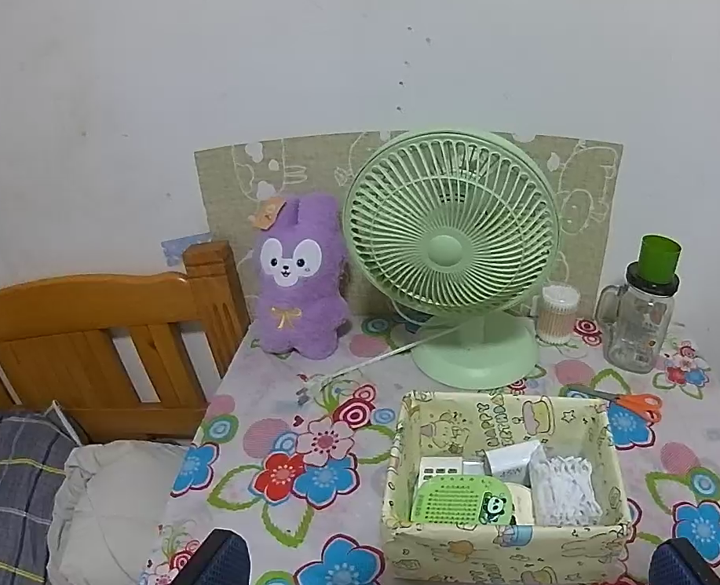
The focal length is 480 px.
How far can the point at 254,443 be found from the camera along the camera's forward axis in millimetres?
549

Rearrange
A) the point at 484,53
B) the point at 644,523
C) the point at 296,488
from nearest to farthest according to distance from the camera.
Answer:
the point at 644,523
the point at 296,488
the point at 484,53

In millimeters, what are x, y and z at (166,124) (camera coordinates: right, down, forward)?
(-289, -257, 646)

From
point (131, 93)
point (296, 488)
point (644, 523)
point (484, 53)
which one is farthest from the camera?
point (131, 93)

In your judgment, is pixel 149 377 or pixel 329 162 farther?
pixel 149 377

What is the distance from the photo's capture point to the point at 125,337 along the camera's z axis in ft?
2.747

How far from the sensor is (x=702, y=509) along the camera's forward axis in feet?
1.229

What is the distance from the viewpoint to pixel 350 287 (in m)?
0.747

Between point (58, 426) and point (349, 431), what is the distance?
2.444 feet

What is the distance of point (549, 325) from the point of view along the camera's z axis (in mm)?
644

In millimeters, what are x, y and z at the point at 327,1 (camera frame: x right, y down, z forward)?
(-59, -378, 542)

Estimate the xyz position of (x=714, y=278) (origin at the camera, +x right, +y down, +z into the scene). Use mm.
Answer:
(567, -52, 636)

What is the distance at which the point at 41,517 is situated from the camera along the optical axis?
2.246 feet

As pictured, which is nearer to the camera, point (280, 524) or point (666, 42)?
point (280, 524)

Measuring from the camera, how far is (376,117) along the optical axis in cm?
61.5

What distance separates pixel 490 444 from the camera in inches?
17.86

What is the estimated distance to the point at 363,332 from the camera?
0.722m

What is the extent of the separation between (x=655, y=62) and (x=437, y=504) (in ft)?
2.005

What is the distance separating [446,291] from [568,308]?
0.233 m

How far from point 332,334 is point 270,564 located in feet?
1.106

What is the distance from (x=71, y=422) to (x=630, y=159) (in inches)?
46.05

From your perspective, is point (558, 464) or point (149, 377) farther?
point (149, 377)

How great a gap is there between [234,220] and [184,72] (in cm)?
24.1
